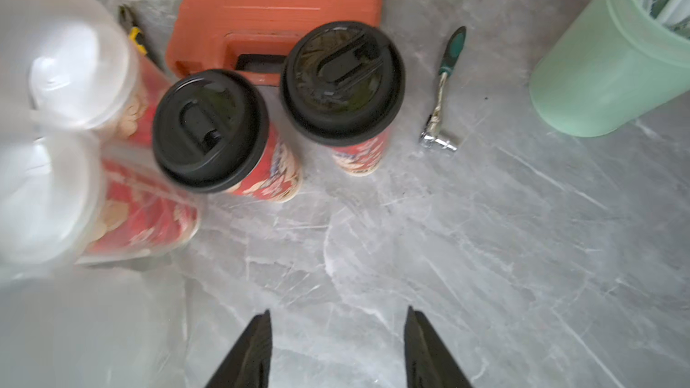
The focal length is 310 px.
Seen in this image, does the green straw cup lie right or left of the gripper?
right
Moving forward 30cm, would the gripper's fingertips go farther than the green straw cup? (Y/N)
Y
